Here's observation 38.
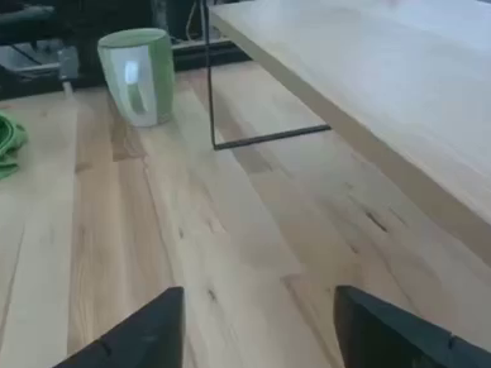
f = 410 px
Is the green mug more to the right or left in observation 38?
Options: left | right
left
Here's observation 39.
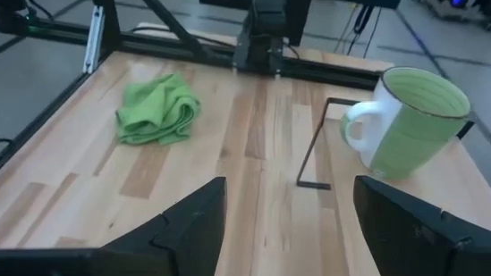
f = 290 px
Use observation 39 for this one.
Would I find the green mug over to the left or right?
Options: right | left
right
